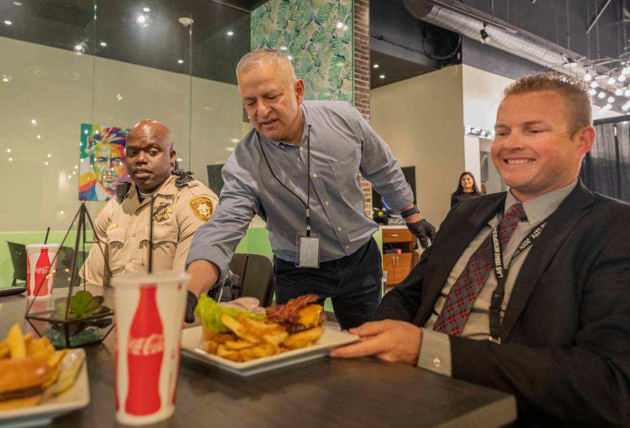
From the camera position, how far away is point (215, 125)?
5953 millimetres

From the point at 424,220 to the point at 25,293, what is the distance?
1.90m

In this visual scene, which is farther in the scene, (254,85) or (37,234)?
(37,234)

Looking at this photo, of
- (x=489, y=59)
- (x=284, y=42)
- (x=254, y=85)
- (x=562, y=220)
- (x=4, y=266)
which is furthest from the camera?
(x=489, y=59)

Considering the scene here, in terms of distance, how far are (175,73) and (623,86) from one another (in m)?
8.50

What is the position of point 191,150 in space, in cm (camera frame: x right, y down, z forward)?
(-153, -79, 583)

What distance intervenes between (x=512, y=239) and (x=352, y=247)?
97cm

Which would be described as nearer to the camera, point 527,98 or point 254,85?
point 527,98

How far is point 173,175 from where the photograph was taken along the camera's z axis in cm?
260

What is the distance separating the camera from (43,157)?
4.82 m

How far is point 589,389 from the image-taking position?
911 millimetres

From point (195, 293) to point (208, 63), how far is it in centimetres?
531

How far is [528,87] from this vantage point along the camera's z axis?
1.34 meters

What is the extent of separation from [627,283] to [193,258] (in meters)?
1.16

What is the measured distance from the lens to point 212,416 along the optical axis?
0.63 metres

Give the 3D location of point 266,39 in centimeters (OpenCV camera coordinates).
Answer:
(-65, -231, 623)

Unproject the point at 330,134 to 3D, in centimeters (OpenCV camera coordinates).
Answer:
(7, -37, 220)

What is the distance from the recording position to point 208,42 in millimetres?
6164

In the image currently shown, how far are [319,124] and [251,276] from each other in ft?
2.55

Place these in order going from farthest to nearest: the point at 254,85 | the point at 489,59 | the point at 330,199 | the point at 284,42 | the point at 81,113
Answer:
the point at 489,59 → the point at 284,42 → the point at 81,113 → the point at 330,199 → the point at 254,85

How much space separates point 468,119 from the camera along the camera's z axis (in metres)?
8.82

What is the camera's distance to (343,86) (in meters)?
5.31

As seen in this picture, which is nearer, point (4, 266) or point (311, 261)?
point (311, 261)
